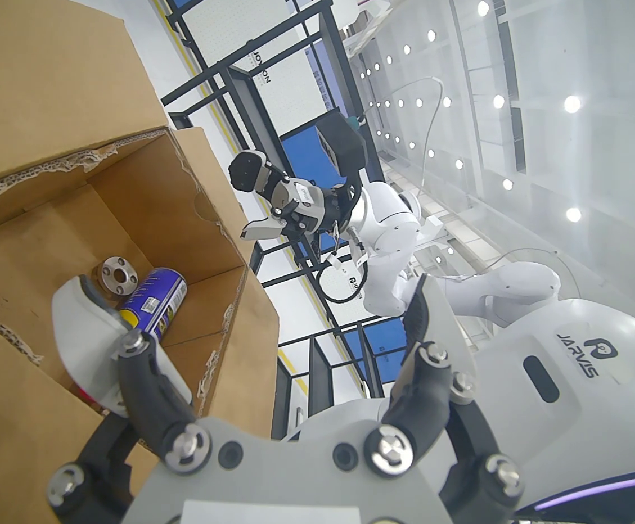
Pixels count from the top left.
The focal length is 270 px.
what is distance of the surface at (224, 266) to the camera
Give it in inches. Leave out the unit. 16.4
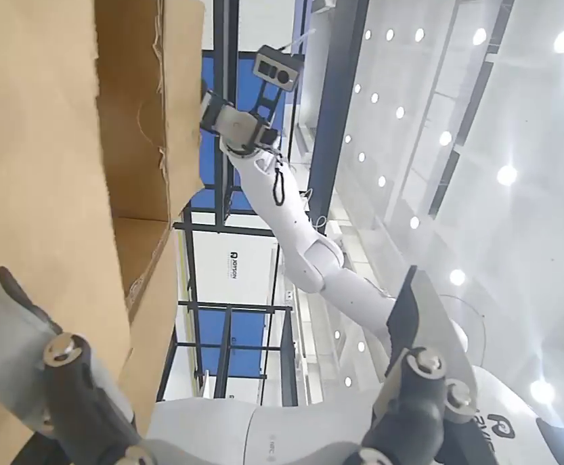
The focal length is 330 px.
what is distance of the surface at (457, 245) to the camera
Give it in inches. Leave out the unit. 202.7
